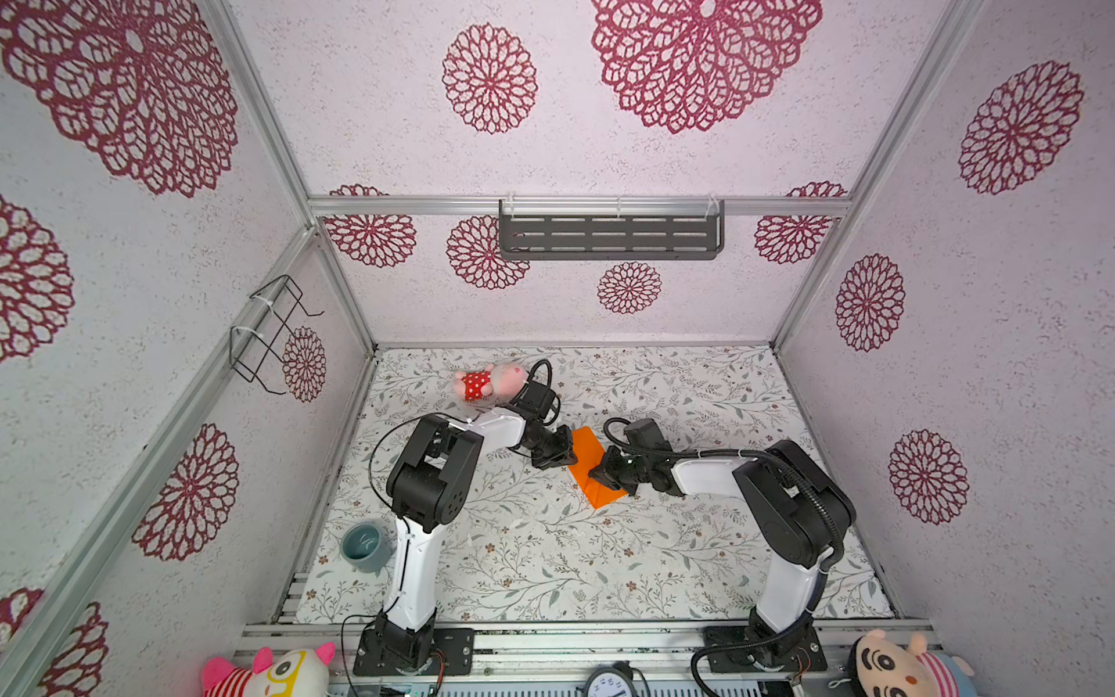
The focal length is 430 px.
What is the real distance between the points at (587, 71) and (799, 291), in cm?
75.5
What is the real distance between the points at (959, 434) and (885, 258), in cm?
38.3
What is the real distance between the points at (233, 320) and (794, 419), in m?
1.222
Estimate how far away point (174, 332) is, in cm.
63.7
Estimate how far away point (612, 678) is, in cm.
70.3
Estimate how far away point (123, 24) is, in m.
0.561
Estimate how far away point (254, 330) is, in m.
0.755
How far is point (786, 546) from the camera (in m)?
0.517
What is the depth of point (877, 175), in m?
0.884
